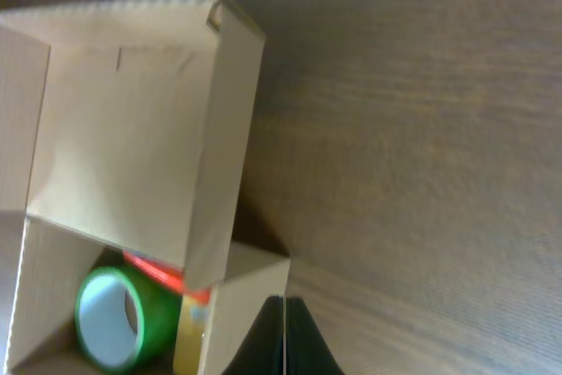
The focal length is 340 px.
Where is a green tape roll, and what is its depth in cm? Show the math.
Pixel: (117, 348)
Edges: (79, 294), (166, 348)
Size in the image = √((166 − 79)² + (348 − 294)²) = 102 px
Physical size ≈ 9.5 cm
Distance = focal length × physical size / size in the image = 340 × 9.5 / 102 = 31.7 cm
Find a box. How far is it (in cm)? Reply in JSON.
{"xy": [119, 79], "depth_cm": 22.6}
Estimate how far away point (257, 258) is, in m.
0.256
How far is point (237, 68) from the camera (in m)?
0.173
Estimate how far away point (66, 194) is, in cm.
24.4
